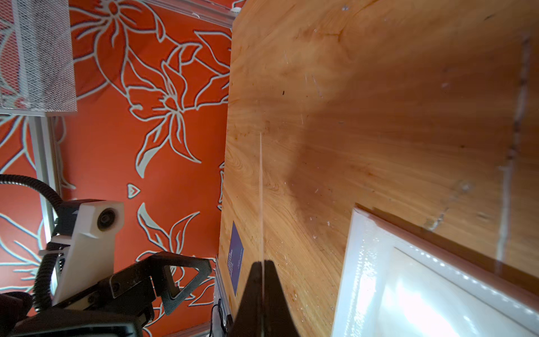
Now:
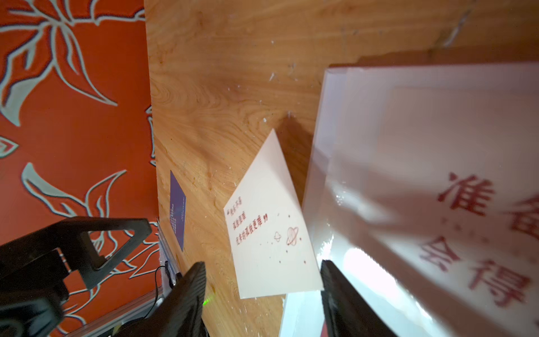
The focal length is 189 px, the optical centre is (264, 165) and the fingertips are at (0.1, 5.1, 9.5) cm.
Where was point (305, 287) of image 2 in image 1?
out of view
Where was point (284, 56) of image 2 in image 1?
[326, 181]
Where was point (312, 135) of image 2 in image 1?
[344, 249]
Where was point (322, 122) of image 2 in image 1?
[350, 245]
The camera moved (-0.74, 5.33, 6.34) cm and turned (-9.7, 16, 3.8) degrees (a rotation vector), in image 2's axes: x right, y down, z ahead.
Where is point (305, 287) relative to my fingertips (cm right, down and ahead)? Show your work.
Match in image 1: out of view, so can't triangulate
Depth by eye ≈ 10.5 cm
Right of the camera ≈ 2.3 cm
Down from the camera ≈ 6.3 cm
Offset = (right, down, depth) − fingertips = (2.3, 6.3, 10.5) − (0.1, 5.1, 9.5) = (2.2, 1.2, 1.0) cm
Would closing now pinch that exact spot? maybe
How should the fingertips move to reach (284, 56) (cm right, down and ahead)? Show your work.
Match in image 1: (326, 181)
Lens distortion: small, but non-square pixels can throw off triangulation
Depth by eye ≈ 14.0 cm
Right of the camera ≈ 1.5 cm
Down from the camera ≈ -7.5 cm
Offset = (right, down, depth) − fingertips = (1.5, -7.5, 14.0) − (0.1, 5.1, 9.5) = (1.4, -12.6, 4.5) cm
Would closing now pinch that exact spot? no
